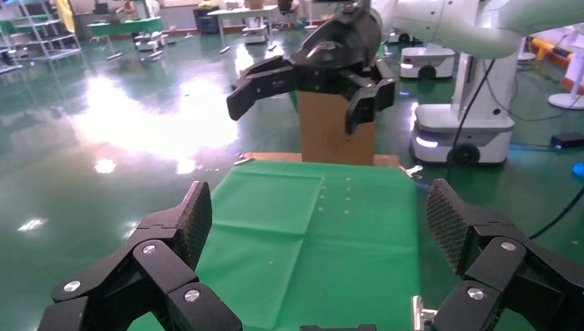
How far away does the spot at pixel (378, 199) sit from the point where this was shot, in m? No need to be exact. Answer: 0.98
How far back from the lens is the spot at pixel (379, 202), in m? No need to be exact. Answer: 0.96
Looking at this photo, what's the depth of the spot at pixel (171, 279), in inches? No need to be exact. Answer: 4
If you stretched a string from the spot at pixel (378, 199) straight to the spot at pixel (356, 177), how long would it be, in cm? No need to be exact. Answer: 12
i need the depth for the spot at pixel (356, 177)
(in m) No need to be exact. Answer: 1.07
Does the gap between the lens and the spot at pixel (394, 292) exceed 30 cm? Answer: yes
